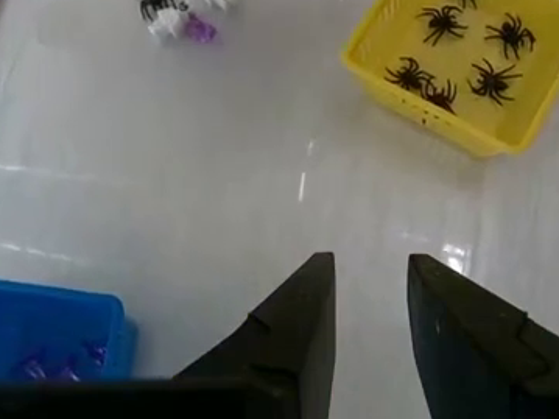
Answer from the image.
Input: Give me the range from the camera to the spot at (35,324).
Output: ~31.1 cm
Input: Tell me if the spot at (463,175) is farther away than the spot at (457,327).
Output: Yes
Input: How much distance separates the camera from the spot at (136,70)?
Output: ~35.0 cm
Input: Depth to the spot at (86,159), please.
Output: ~34.1 cm
